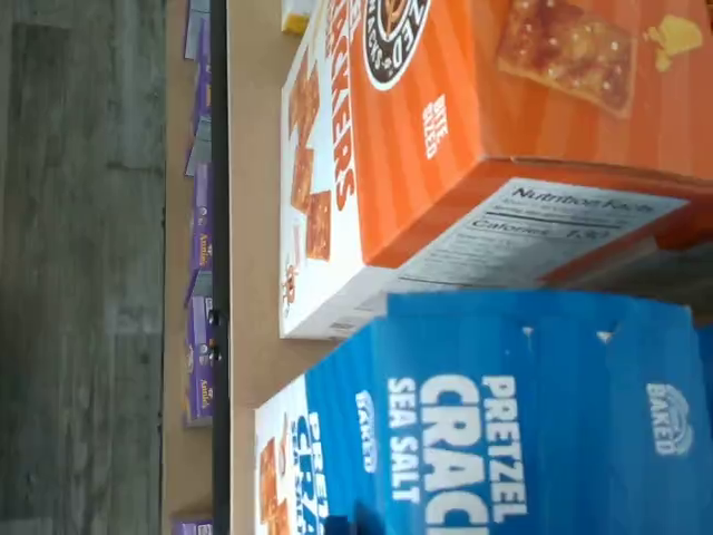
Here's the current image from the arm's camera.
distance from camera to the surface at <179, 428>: 90.1 centimeters
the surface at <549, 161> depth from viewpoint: 14.5 centimeters
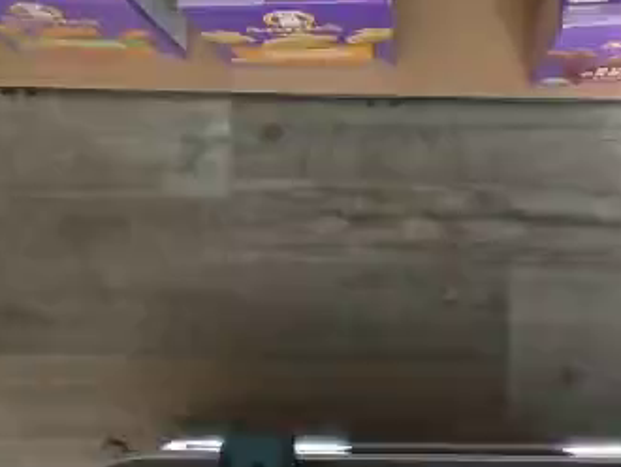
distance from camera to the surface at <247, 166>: 99.6 centimeters
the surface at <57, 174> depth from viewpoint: 101.3 centimeters
